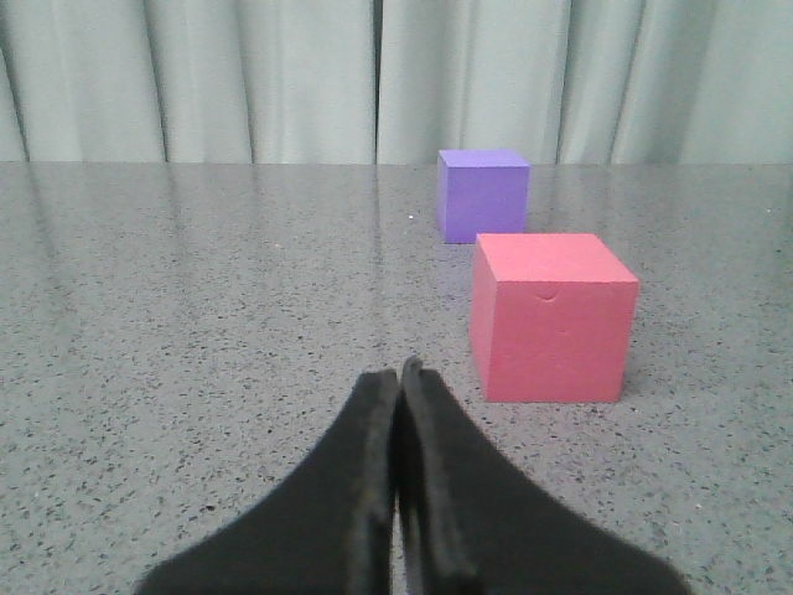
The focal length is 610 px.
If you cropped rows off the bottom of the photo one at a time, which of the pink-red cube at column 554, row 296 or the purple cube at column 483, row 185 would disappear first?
the pink-red cube

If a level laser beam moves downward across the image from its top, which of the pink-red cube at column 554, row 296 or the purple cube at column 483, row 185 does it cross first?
the purple cube

